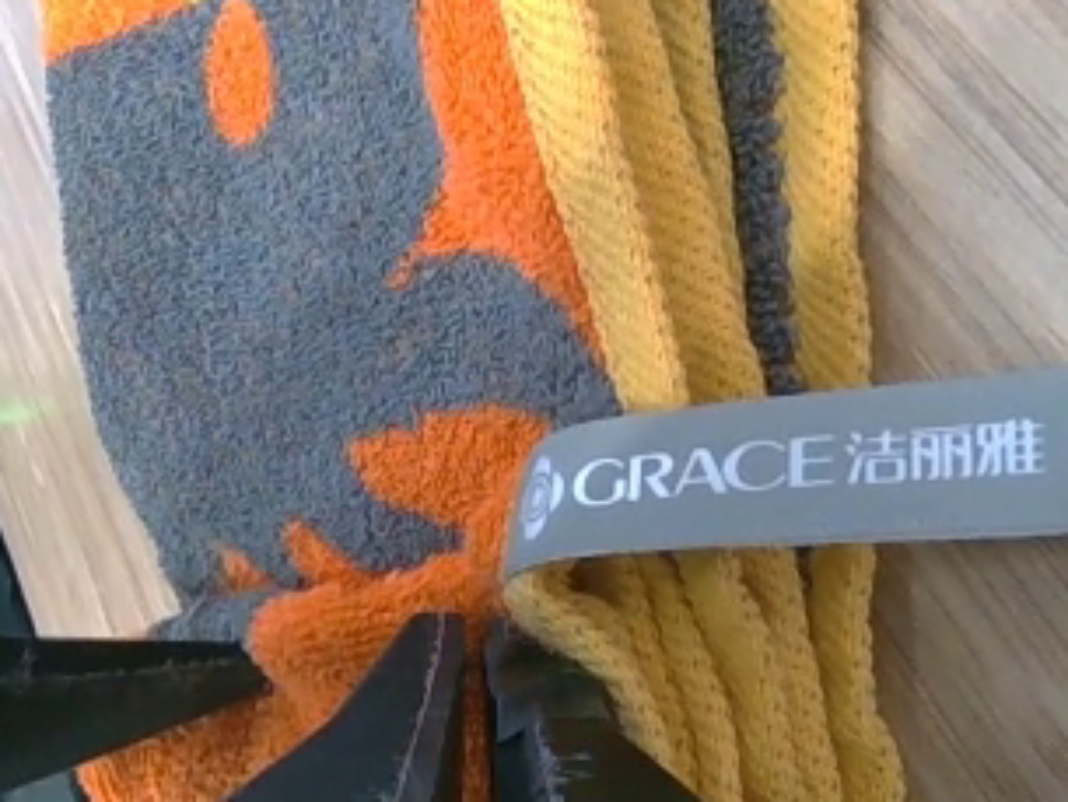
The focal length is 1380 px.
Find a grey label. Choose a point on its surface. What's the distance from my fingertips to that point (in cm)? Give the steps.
Where the fingertips would meet: pixel (473, 651), depth ~ 14.9 cm
Grey label: pixel (845, 474), depth ~ 10.9 cm
Ahead = object depth - fingertip depth = 10.9 - 14.9 = -4.0 cm
Right of the fingertips ~ 3.0 cm
Down from the fingertips ~ -1.9 cm
Total distance = sqrt(ahead**2 + right**2 + down**2) = sqrt((-4.0)**2 + 3.0**2 + (-1.9)**2) = 5.3 cm
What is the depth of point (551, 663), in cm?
12.7
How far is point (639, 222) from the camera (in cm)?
12.1
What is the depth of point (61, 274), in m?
0.284
